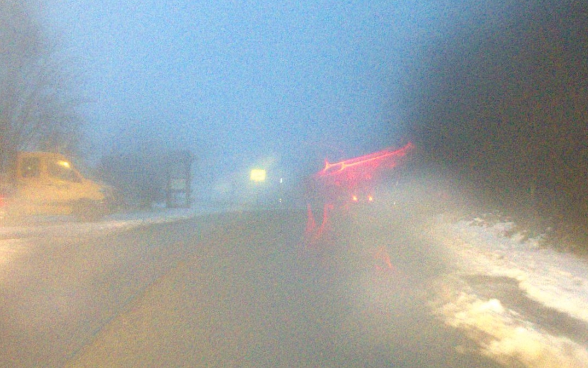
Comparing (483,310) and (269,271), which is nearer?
(483,310)

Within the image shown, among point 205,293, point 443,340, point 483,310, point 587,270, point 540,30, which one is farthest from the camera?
point 540,30

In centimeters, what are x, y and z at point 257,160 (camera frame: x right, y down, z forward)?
(-262, -158, 6357)

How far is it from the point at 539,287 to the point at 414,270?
254cm

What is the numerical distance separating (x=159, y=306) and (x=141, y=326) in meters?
1.40

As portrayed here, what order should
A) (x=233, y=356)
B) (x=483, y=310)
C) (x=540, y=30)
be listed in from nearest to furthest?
(x=233, y=356), (x=483, y=310), (x=540, y=30)

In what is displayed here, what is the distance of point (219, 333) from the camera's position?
8238mm

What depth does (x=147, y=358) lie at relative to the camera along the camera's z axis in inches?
287

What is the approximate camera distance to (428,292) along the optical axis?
11631 millimetres

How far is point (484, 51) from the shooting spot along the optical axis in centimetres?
1384

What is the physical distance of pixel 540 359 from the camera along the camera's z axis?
7206 mm

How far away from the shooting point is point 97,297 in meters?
10.8

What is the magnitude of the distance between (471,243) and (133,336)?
10.4 meters

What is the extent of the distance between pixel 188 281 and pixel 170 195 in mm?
32743

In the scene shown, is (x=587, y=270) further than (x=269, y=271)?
No

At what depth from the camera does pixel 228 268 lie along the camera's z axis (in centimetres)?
1409

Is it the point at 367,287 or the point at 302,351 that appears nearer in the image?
the point at 302,351

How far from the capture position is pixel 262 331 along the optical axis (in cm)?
866

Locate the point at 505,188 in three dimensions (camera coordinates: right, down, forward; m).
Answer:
(5.90, 0.11, 24.97)

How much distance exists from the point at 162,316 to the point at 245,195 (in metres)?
54.1

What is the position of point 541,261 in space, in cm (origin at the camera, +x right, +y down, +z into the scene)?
(378, 112, 1367)

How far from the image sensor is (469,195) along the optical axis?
3084 centimetres

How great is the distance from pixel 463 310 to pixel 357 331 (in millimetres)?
1702
